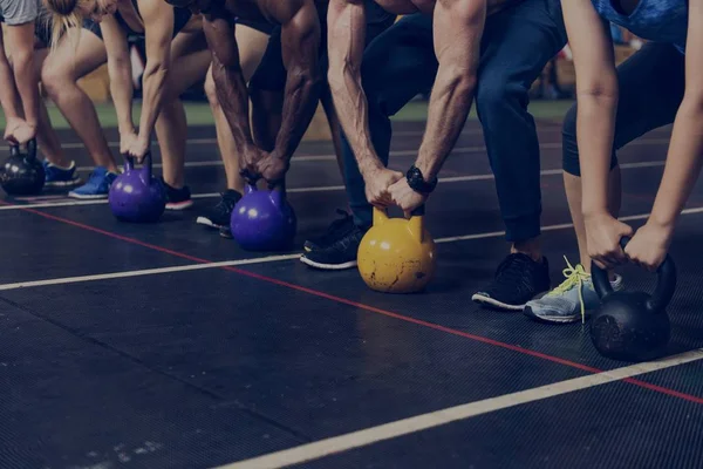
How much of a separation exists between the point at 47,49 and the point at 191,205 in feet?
5.12

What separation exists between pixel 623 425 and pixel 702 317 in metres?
1.00

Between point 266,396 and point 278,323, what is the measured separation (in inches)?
25.4

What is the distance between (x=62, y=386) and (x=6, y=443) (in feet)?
1.18

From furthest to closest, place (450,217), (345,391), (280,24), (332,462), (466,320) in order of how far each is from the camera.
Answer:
(450,217)
(280,24)
(466,320)
(345,391)
(332,462)

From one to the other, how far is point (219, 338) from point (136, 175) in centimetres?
186

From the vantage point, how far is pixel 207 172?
6398 mm

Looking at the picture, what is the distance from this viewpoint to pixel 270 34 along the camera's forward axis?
4.52 meters

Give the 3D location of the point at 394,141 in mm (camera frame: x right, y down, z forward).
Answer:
(340, -740, 8320)

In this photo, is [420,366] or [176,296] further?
[176,296]

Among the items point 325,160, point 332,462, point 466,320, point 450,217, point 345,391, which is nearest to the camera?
point 332,462

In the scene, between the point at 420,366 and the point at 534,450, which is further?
the point at 420,366

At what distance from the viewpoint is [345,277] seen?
357 centimetres

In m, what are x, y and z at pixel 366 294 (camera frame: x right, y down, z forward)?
(0.05, 0.19, 3.30)

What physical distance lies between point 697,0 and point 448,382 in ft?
3.28

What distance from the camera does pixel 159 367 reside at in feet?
8.30

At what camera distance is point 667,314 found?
278 cm

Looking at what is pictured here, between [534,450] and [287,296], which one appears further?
[287,296]

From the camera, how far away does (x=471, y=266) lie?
3.75 meters

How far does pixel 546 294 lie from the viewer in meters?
3.03

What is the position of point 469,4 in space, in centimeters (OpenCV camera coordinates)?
(33, -65, 297)

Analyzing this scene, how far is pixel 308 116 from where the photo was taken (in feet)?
12.6

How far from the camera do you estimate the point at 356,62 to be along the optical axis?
339cm
